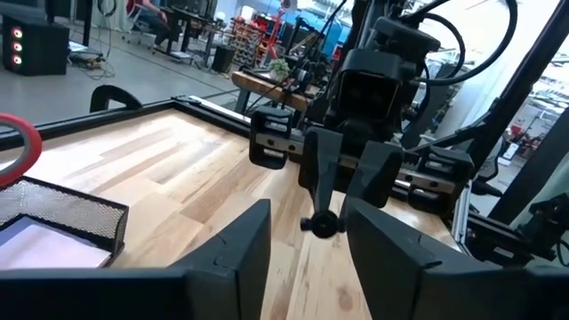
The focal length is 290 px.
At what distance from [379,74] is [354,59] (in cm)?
2.4

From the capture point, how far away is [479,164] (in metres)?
0.654

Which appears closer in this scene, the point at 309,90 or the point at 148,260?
the point at 148,260

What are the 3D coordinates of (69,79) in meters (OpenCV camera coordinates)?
(-2.373, -0.909, 3.122)

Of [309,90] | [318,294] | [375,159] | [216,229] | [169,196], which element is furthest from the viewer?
[309,90]

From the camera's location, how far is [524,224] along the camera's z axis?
0.717m

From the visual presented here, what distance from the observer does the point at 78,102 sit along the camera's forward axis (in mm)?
2678

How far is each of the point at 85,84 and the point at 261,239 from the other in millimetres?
3870

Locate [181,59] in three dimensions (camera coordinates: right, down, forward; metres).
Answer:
(-1.901, -1.879, 5.213)

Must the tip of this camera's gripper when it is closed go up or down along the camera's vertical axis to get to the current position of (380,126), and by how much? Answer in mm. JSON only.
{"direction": "up", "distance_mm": 50}

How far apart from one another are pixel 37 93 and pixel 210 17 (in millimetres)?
3082

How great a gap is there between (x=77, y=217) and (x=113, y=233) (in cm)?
4.1

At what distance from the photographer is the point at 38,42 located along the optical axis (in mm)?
2820

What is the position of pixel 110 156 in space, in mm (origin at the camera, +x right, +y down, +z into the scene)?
(-280, -10, 456)

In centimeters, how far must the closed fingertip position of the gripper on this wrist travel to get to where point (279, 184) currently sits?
46.3

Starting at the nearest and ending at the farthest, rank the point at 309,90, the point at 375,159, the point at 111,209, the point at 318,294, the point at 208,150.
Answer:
the point at 375,159 < the point at 111,209 < the point at 318,294 < the point at 208,150 < the point at 309,90

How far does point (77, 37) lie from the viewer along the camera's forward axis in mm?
4048

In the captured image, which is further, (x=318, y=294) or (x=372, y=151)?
(x=318, y=294)

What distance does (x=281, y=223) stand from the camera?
0.449 m

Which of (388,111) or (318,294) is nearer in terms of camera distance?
(388,111)

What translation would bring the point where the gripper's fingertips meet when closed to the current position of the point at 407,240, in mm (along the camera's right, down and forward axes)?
(20, 0, -38)

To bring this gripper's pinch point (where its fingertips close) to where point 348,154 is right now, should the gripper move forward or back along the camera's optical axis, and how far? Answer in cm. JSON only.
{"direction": "forward", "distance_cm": 14.4}

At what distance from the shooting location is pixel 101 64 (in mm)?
3769

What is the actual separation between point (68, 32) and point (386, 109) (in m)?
3.911

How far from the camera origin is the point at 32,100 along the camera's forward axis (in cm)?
241.3

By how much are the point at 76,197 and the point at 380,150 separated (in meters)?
0.289

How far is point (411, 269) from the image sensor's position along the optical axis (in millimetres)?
63
